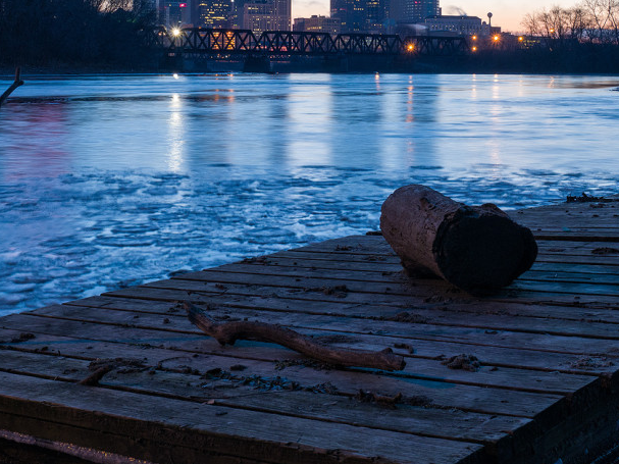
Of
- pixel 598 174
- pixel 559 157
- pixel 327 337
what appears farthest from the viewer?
pixel 559 157

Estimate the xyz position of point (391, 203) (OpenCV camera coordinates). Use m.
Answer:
(0.54, -0.19, 5.98)

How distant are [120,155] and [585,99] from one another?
3918cm

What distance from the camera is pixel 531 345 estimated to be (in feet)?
14.4

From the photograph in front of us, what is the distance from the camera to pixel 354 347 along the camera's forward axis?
4443 millimetres

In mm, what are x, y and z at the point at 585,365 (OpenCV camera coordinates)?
(1206, 583, 3977)

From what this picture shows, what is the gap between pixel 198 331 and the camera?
491cm

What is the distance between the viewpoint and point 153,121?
3004 centimetres

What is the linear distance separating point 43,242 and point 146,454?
6.38 meters

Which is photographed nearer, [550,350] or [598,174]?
[550,350]

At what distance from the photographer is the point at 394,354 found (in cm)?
393

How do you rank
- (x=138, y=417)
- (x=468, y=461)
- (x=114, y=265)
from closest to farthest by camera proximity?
(x=468, y=461), (x=138, y=417), (x=114, y=265)

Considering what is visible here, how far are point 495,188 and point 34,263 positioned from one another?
25.8 ft

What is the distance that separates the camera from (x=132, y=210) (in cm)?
1191

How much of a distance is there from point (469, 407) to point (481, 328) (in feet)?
4.02

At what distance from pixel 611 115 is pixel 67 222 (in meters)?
29.1

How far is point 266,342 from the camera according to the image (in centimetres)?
470

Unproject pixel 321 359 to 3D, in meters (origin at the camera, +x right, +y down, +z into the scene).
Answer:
(0.06, 0.59, 4.21)

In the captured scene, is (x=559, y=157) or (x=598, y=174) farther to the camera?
(x=559, y=157)

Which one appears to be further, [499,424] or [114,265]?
[114,265]

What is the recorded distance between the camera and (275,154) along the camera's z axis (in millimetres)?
19735

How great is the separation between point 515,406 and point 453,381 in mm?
413

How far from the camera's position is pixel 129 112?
35463 mm
